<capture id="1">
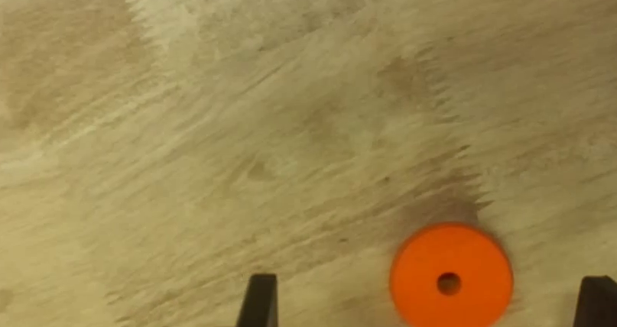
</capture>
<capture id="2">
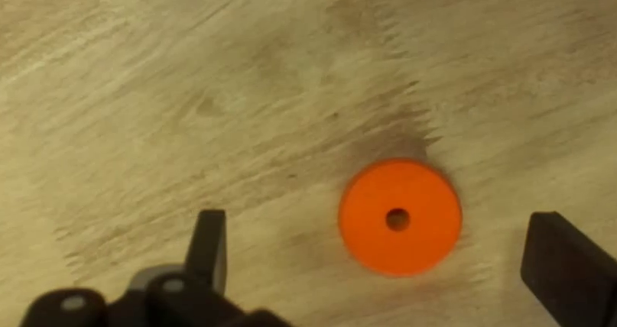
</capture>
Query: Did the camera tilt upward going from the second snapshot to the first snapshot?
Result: Yes
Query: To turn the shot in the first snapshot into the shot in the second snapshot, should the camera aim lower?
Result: Yes
